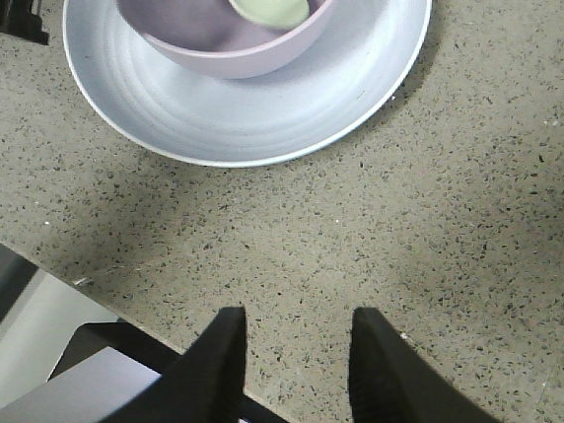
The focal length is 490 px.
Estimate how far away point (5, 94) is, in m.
0.32
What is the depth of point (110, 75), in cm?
29.5
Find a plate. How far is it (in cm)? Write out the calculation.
Location: (283, 109)
Edge pixels: (78, 83), (399, 83)
Span in pixels = 399 − 78 = 321 px
True span ≈ 18.1 cm
Depth = focal length × true span / span in pixels = 490 × 18.1 / 321 = 27.6 cm
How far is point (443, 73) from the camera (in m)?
0.30
